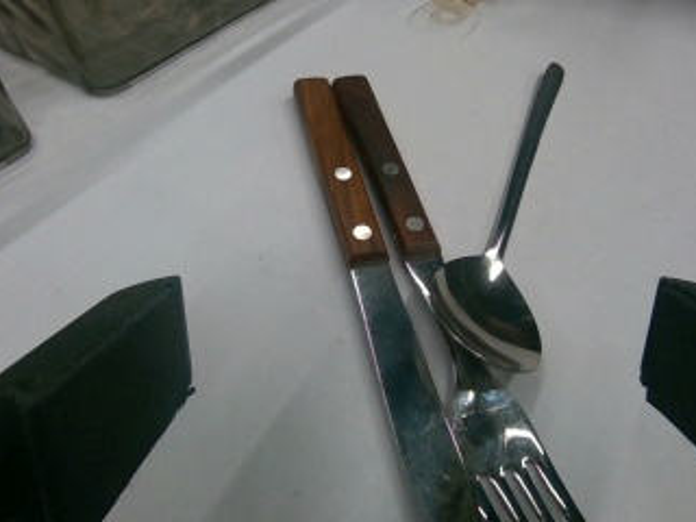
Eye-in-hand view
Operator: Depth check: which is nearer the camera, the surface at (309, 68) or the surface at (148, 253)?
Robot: The surface at (148, 253) is the nearer one.
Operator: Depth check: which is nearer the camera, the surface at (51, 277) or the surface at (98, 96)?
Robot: The surface at (51, 277) is the nearer one.
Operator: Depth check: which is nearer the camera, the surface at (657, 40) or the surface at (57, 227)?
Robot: The surface at (57, 227) is the nearer one.
